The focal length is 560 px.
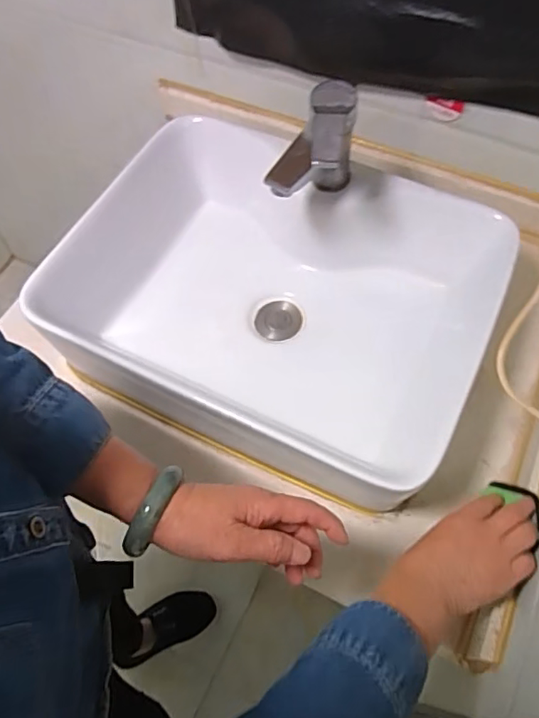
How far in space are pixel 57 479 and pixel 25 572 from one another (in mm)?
78

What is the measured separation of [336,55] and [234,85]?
20.6cm

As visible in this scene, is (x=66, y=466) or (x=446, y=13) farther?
(x=446, y=13)

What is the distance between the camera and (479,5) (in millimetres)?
576

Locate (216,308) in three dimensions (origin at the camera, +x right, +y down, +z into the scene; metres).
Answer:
(-0.070, -0.066, 0.734)

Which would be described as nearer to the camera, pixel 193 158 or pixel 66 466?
pixel 66 466

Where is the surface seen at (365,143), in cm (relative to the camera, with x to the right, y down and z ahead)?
(14.1, -31.5, 81.2)

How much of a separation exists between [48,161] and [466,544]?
145.6 centimetres

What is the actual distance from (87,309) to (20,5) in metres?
0.794

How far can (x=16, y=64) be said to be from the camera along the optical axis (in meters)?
1.247

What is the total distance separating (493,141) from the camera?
0.726 meters

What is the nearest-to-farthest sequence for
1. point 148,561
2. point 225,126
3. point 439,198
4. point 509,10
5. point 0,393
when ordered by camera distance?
point 0,393 → point 509,10 → point 439,198 → point 225,126 → point 148,561

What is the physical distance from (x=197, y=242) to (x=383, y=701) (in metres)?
0.589

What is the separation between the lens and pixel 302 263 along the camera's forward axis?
75.3 centimetres

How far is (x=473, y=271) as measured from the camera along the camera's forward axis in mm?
674

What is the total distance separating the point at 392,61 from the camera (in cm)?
67.0

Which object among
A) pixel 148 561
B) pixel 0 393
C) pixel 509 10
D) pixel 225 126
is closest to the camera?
pixel 0 393

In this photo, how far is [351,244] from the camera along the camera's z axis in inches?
28.53

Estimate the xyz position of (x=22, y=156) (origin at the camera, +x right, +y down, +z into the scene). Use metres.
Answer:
(-0.659, -0.542, 1.486)

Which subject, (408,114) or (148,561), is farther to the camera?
(148,561)

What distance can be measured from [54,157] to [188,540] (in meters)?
1.410

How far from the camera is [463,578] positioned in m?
0.473

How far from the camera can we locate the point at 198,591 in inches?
49.73
